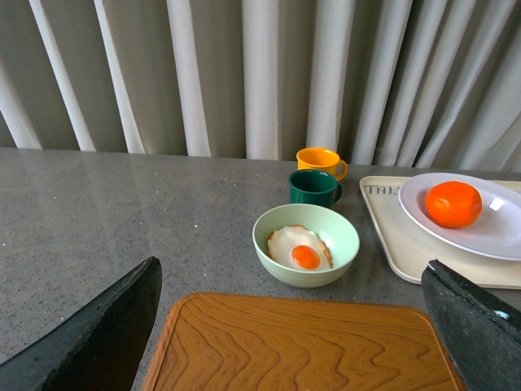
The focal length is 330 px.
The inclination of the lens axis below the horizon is 31 deg.
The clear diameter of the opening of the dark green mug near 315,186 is 0.066 m.
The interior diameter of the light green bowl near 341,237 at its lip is 0.127 m.
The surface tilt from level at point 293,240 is 11 deg.
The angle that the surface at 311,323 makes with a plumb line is 89 deg.
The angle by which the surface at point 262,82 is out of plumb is 6 deg.
